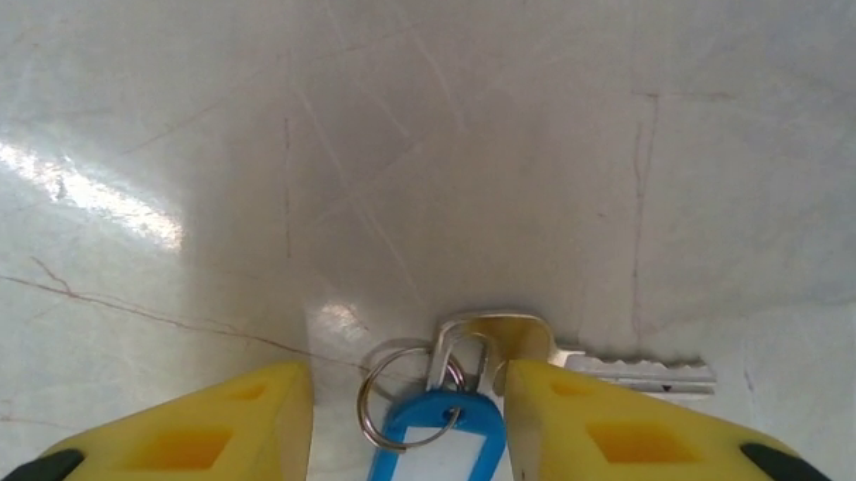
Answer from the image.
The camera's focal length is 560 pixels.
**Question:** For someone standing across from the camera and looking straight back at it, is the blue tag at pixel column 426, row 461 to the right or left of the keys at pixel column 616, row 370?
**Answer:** right

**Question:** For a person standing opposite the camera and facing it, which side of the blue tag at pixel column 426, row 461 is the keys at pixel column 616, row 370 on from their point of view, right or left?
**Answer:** left

